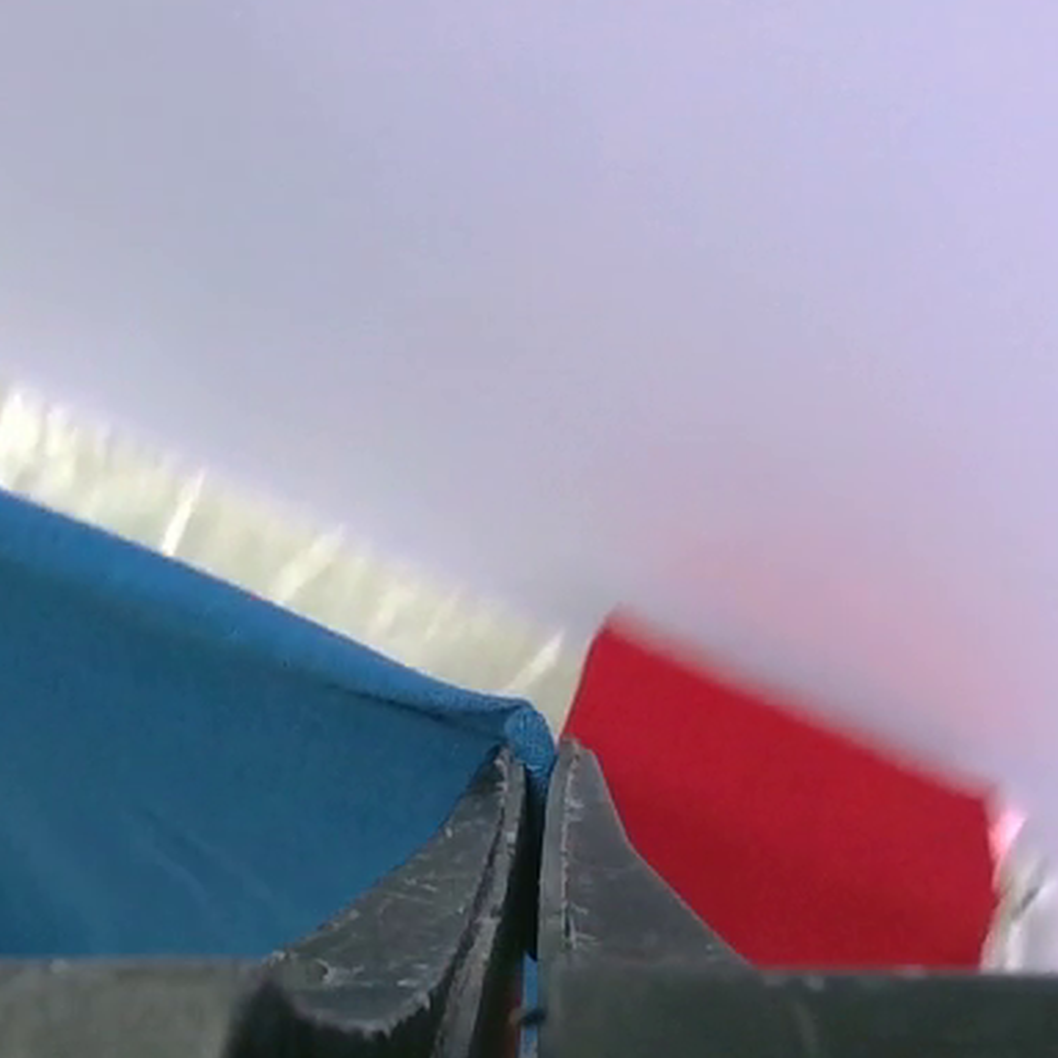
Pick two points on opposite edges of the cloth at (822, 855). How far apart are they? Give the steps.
True span ≈ 23.7 cm
Opposite edges: (571, 735), (984, 932)
Apparent span = √((984 − 571)² + (932 − 735)²) = 458 px
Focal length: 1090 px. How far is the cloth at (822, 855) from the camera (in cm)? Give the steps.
Distance = focal length × true span ÷ apparent span = 1090 × 23.7 ÷ 458 = 56.4 cm
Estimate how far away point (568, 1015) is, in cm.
3.3
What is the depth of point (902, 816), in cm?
58.0
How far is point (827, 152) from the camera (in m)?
0.380
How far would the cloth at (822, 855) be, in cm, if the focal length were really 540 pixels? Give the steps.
Distance = focal length × true span ÷ apparent span = 540 × 23.7 ÷ 458 = 27.9 cm
